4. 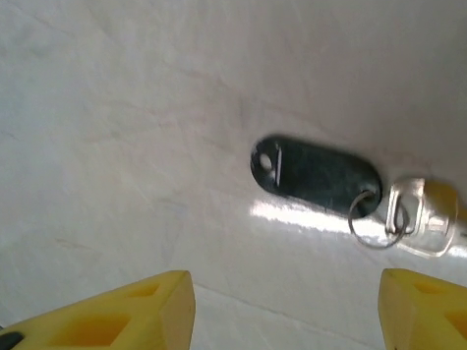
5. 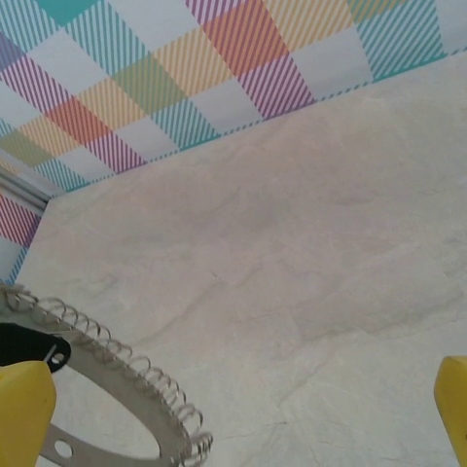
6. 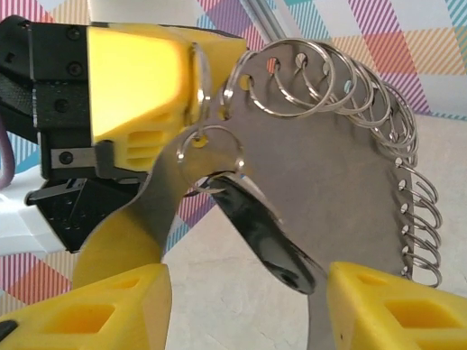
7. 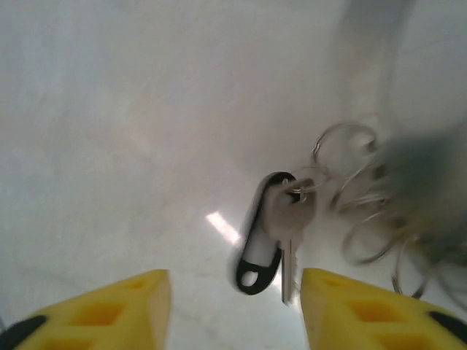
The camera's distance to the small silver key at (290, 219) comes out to 5 inches.
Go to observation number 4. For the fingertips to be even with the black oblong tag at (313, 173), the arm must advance 2 inches.
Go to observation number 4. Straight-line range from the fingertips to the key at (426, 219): 2 inches.
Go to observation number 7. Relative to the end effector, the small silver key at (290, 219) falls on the right.
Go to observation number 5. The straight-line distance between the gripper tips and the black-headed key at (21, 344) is 6 inches.
